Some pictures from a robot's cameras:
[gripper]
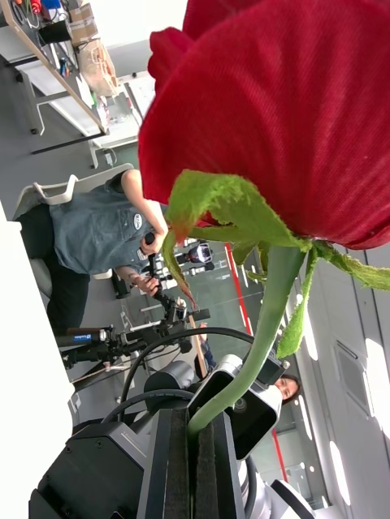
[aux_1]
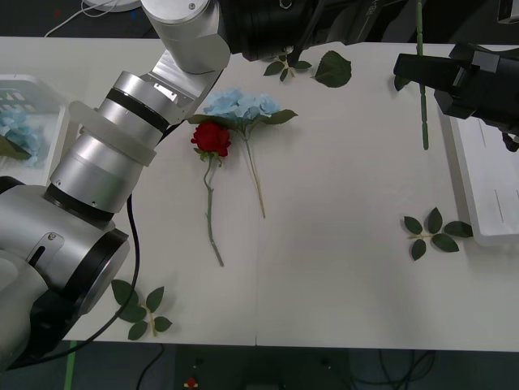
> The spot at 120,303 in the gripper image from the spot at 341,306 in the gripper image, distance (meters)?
2.89 m.
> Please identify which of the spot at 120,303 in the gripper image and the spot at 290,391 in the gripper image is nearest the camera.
The spot at 290,391 in the gripper image.
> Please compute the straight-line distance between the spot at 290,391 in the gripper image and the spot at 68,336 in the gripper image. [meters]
1.37 m.
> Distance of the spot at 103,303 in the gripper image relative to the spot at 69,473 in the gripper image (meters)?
3.78 m.
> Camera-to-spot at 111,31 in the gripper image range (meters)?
2.67 m.
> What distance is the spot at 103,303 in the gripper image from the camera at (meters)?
3.79 m.
